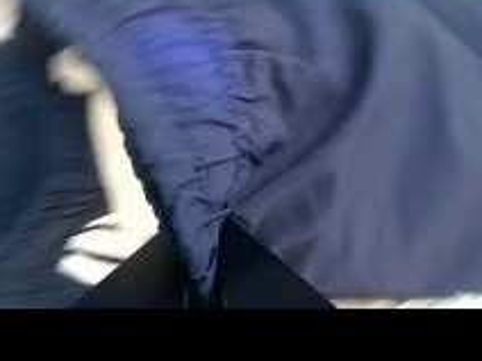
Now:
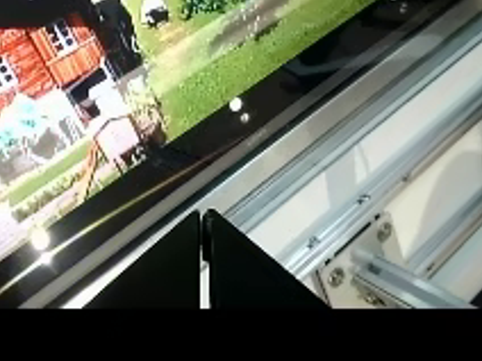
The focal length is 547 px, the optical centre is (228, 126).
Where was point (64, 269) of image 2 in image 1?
out of view
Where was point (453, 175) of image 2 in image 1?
out of view
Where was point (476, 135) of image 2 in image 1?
out of view
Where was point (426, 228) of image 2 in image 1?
out of view
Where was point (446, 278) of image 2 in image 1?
out of view
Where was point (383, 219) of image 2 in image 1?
out of view
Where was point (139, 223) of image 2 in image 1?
out of view
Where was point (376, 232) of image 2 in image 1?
out of view
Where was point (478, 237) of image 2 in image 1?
out of view
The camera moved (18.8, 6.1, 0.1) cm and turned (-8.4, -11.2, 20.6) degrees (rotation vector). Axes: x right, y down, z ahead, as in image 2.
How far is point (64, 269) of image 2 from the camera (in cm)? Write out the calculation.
Same point in image 1: out of view, so can't triangulate
Estimated depth ≈ 37.4 cm
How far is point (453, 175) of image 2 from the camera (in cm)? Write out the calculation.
Same point in image 1: out of view, so can't triangulate
Estimated depth ≈ 57.6 cm
